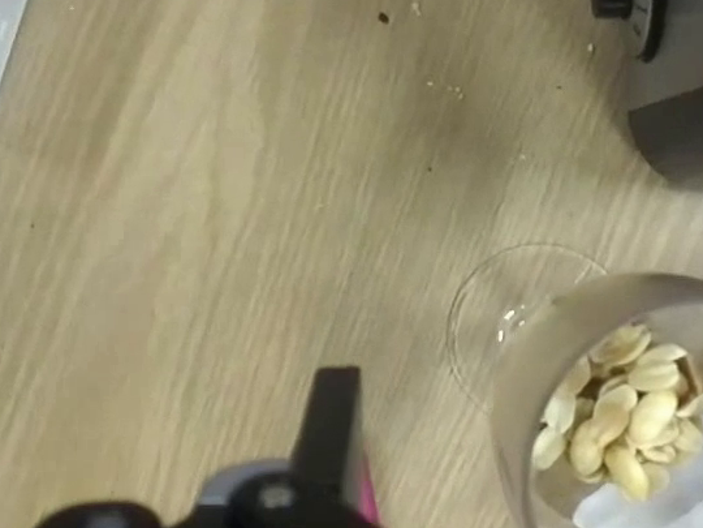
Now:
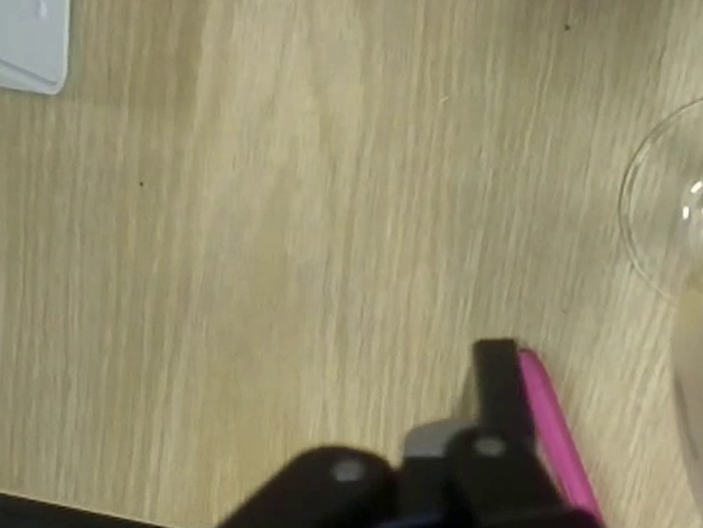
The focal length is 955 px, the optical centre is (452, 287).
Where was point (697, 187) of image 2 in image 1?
[510, 314]
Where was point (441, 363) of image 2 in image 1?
[274, 432]
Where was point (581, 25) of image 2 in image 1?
[441, 169]
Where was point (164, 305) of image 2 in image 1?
[26, 340]
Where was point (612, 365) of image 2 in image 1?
[421, 454]
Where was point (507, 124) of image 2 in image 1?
[368, 235]
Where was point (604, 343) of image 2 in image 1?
[417, 433]
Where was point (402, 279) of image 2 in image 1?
[254, 351]
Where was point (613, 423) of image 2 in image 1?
[414, 505]
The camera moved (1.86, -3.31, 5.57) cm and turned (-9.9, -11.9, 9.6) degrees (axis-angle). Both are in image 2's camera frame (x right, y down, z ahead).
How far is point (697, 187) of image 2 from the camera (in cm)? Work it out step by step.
Match in image 1: (510, 314)
Lens distortion: small
With the camera's turn undone = (510, 314) rotated by (9.9, 11.9, -9.6) degrees = (706, 118)
Parallax in y = 118 - 187 = -69 px
Pixels from centre = 118 - 287 = -169 px
Depth = (focal length * move down - pixels from centre * move ahead) / parallax = (955 * (-3.31) - (-169) * 5.57) / (-69) = (-3161.05 - (-941.33)) / (-69) = -2219.72 / (-69) = 32.2 cm
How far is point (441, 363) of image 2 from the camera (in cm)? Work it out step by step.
Match in image 1: (274, 432)
Lens distortion: small
With the camera's turn undone = (274, 432) rotated by (9.9, 11.9, -9.6) degrees = (487, 276)
Parallax in y = 276 - 363 = -87 px
Pixels from centre = 276 - 287 = -11 px
Depth = (focal length * move down - pixels from centre * move ahead) / parallax = (955 * (-3.31) - (-11) * 5.57) / (-87) = (-3161.05 - (-61.27)) / (-87) = -3099.78 / (-87) = 35.6 cm
